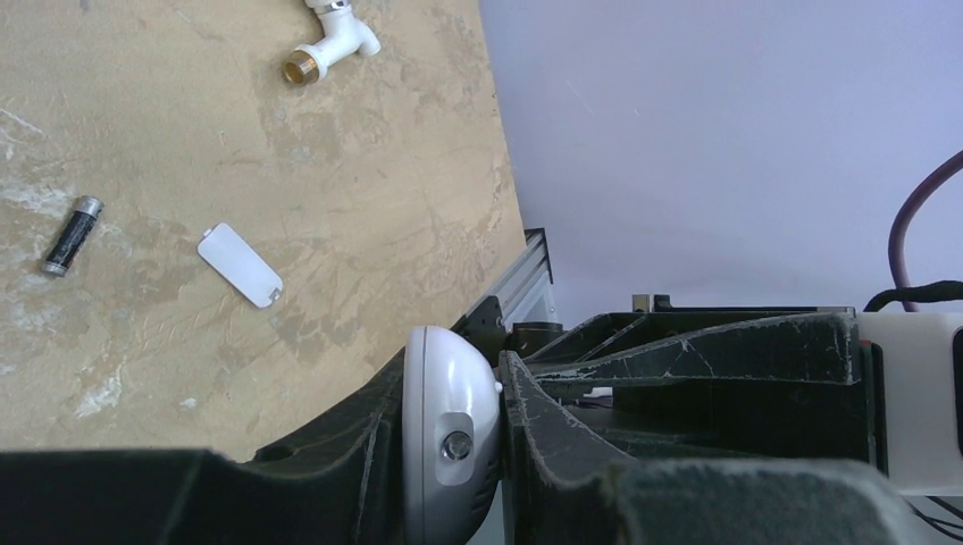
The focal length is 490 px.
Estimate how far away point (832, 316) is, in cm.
15.0
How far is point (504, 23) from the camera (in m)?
0.68
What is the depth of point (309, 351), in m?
0.38
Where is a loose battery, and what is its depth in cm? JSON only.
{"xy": [72, 235], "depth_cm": 23.7}
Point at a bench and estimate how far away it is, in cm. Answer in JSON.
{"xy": [341, 170], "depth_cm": 41.0}
